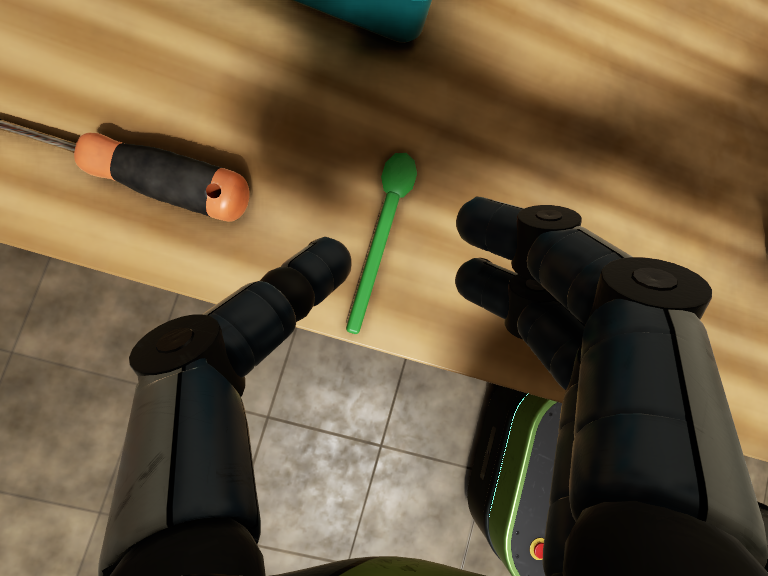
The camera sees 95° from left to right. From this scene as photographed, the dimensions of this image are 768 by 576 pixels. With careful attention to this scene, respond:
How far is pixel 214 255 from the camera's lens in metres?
0.241

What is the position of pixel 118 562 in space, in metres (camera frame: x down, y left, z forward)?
(0.040, 0.038, 0.051)

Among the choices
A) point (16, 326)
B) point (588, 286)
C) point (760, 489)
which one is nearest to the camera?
point (588, 286)

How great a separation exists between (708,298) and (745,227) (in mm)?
356

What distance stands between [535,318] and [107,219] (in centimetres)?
26.7

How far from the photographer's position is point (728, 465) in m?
0.040

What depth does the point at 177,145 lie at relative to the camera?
24.2cm

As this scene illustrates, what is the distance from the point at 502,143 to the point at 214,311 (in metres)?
0.260

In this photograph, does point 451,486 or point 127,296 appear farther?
point 451,486

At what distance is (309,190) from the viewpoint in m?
0.253

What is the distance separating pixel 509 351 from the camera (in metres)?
0.266

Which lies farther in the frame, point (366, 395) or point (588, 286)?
point (366, 395)

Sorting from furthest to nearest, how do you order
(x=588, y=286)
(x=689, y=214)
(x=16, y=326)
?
(x=16, y=326), (x=689, y=214), (x=588, y=286)

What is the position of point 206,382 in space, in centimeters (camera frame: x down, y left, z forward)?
(2.0, 3.7, 7.3)

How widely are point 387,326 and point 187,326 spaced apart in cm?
17.6

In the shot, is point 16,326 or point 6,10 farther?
point 16,326

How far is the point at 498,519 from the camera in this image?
32.62 inches

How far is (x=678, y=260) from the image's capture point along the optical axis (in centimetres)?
29.3

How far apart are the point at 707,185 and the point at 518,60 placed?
0.639 feet

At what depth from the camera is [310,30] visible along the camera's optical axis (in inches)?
10.26

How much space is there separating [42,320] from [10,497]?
442mm

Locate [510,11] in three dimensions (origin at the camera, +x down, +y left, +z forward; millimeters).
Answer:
(-224, -102, 285)

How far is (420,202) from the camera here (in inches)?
10.39
